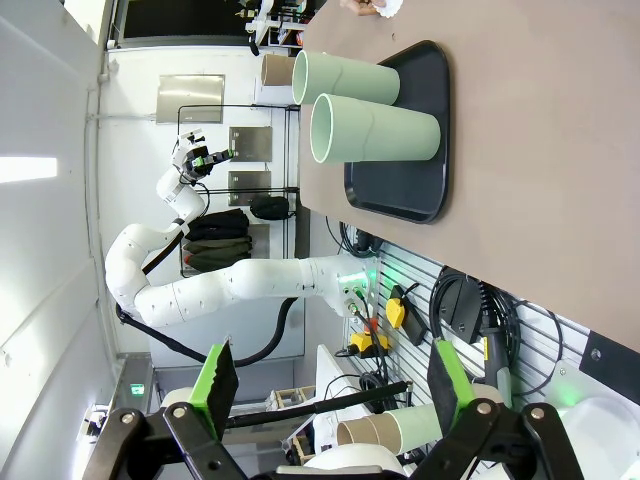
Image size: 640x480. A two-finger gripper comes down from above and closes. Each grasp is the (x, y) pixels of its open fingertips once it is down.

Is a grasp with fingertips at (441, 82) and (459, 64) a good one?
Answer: No

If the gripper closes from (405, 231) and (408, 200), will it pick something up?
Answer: Yes

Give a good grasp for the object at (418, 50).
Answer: [[430, 28], [430, 66]]

